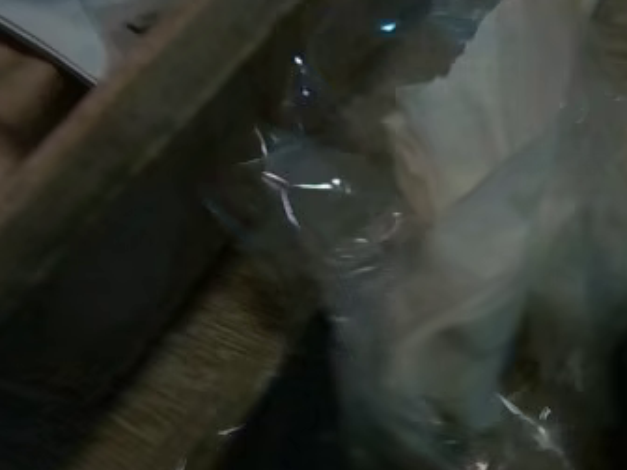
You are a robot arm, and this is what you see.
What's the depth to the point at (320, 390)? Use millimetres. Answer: About 81 mm.
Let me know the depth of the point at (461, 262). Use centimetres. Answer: Somewhere near 8.3 cm.
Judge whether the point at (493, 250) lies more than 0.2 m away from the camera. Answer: no
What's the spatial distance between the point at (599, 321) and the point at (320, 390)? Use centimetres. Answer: 3.3 cm or so.
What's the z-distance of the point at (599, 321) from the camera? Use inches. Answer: The camera is 3.4 in from the point at (599, 321).
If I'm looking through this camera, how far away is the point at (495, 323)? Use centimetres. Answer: 8.3 cm.
